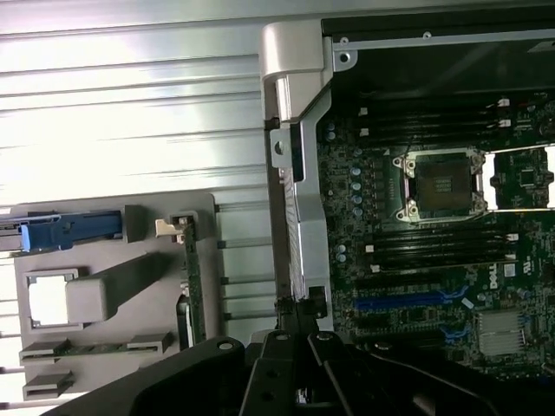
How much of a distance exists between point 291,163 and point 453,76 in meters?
0.191

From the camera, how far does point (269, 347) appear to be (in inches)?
4.04

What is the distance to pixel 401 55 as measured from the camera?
0.219m

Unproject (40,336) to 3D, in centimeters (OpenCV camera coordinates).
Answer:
(-25.4, 13.4, 36.3)

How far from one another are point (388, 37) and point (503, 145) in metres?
0.232

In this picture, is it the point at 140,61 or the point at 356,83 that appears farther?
the point at 140,61

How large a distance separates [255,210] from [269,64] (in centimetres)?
18.8

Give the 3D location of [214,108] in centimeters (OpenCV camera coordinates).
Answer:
(-6.6, -11.1, 36.6)

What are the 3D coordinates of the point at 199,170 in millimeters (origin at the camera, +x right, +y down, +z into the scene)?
(-83, -45, 368)

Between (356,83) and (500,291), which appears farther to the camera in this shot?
(500,291)

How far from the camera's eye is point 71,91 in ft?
1.199

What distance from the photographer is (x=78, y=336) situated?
0.366m

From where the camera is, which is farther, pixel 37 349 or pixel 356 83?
pixel 37 349

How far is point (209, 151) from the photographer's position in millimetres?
368

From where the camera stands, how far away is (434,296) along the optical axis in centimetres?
35.5

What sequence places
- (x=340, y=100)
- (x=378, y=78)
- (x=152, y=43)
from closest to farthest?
(x=378, y=78) → (x=340, y=100) → (x=152, y=43)

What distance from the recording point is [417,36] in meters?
0.202

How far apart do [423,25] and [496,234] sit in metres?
0.249

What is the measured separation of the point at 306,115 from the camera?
0.216 meters

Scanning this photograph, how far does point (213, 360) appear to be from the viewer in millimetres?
94

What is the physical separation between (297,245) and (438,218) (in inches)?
8.36

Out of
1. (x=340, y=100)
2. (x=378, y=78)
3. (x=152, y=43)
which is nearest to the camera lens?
(x=378, y=78)

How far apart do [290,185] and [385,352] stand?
0.142 m
